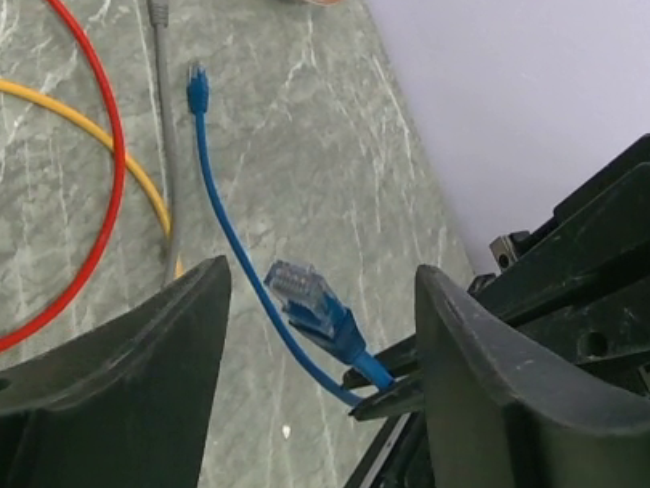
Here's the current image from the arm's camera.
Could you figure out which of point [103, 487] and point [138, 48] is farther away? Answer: point [138, 48]
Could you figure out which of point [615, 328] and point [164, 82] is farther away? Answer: point [164, 82]
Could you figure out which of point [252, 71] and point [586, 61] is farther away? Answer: point [586, 61]
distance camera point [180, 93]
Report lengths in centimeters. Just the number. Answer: 44.7
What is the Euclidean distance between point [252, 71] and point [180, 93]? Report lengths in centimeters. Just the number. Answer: 9.6
